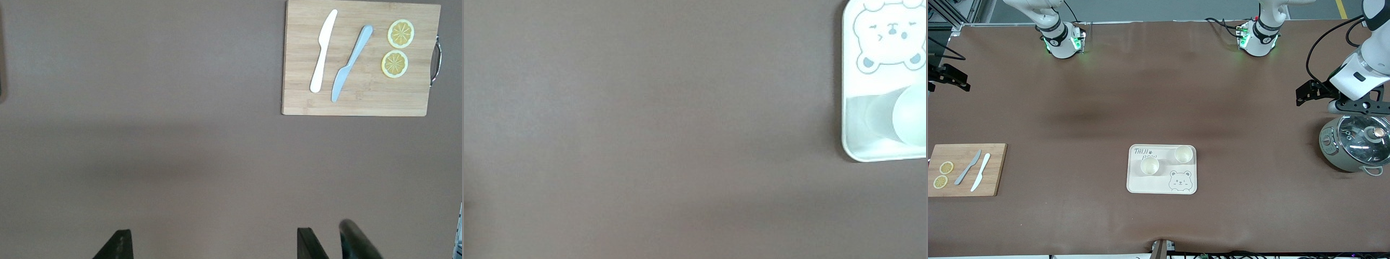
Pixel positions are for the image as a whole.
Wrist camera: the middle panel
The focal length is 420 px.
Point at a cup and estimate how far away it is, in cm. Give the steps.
Location: (925, 113)
Endpoints: (905, 89), (923, 146)
Span in the image = √((923 − 905)² + (146 − 89)²) = 60 px
Actual span ≈ 7.3 cm
Distance from the camera = focal length × actual span / span in the image = 420 × 7.3 / 60 = 51.1 cm
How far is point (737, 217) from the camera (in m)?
0.591
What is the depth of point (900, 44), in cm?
54.9
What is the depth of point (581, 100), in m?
0.566
